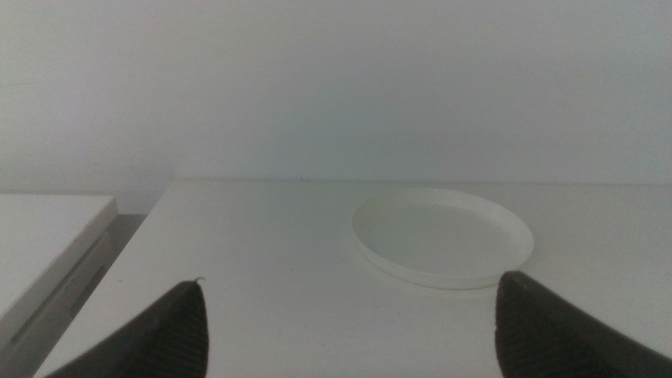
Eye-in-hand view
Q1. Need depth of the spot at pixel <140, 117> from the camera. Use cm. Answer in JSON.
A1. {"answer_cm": 60.2}

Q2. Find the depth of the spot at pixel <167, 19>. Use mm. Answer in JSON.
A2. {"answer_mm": 551}

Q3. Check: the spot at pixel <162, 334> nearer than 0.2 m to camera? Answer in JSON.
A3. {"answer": true}

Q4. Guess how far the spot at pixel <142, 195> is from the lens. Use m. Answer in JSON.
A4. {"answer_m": 0.651}

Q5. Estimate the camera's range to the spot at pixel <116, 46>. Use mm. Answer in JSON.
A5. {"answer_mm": 563}

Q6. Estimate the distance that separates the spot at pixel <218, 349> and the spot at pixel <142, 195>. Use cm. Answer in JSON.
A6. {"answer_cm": 36.5}

